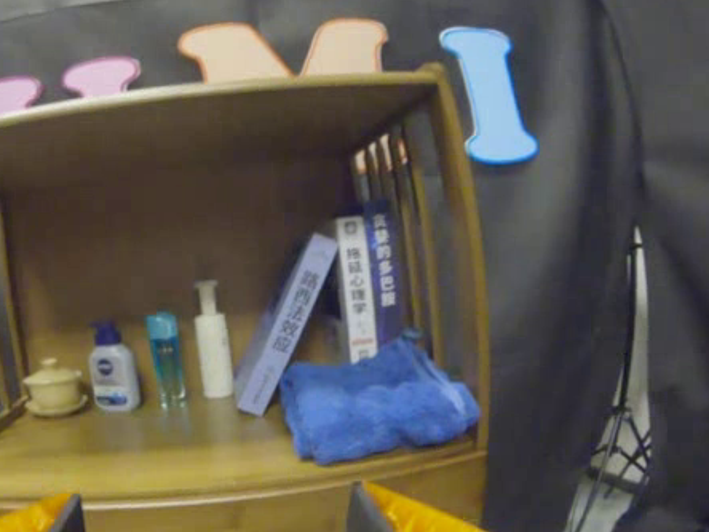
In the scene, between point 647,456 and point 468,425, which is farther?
point 647,456

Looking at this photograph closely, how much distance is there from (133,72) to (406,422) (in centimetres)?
71.8

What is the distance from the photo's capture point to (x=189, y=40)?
30.26 inches

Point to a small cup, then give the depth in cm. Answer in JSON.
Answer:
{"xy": [56, 389], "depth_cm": 57.7}

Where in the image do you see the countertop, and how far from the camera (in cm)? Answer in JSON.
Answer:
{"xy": [126, 460], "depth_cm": 44.7}

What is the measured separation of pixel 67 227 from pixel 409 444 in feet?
1.90

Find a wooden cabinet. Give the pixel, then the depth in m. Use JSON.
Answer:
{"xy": [158, 182], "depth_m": 0.716}

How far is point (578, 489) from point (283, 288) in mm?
1054

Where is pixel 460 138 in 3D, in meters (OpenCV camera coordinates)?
(0.103, -0.134, 0.468)

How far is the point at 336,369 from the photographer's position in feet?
1.83

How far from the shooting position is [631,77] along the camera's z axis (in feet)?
3.48

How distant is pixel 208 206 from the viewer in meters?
0.74

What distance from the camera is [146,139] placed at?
518mm

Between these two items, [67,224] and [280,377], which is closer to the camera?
[280,377]

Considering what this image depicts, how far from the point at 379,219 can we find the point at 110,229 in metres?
0.38

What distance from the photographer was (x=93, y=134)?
0.46 meters

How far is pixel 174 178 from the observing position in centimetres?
72.2

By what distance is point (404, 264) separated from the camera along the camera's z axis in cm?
62.3

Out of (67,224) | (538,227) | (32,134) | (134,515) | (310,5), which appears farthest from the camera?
(538,227)

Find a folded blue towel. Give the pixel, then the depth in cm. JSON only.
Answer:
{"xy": [376, 403], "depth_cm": 45.1}

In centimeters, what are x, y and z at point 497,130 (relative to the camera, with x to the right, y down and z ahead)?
(27.9, -28.8, 93.1)
